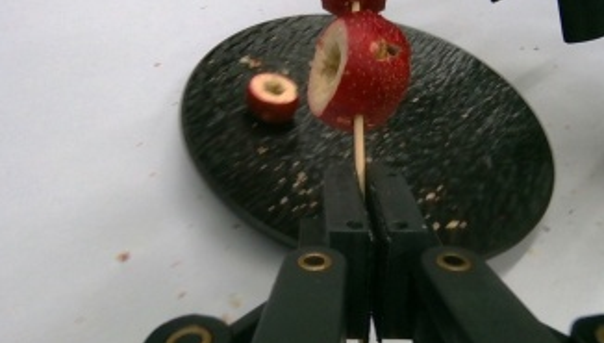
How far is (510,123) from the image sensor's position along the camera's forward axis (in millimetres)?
240

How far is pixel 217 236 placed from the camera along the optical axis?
19.0 cm

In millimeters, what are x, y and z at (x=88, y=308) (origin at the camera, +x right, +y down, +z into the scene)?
(-85, 55, 162)

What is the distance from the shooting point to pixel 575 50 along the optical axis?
0.352 metres

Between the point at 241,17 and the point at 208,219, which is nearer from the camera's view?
the point at 208,219

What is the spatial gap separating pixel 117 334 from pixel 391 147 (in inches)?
6.38

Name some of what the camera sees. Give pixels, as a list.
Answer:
- thin wooden skewer [358,151]

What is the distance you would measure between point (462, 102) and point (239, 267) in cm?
17.7

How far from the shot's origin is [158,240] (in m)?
0.185

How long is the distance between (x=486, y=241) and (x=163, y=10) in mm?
287

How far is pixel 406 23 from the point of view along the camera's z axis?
35.1cm

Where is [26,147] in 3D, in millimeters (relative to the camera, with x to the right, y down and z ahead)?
(-143, -13, 214)

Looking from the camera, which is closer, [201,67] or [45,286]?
[45,286]

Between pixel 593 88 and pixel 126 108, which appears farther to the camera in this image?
pixel 593 88

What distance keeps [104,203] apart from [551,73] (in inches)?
13.34

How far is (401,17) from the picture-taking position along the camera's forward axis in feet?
1.172

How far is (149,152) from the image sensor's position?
0.220m

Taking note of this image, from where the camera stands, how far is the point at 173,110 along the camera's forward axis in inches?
9.60
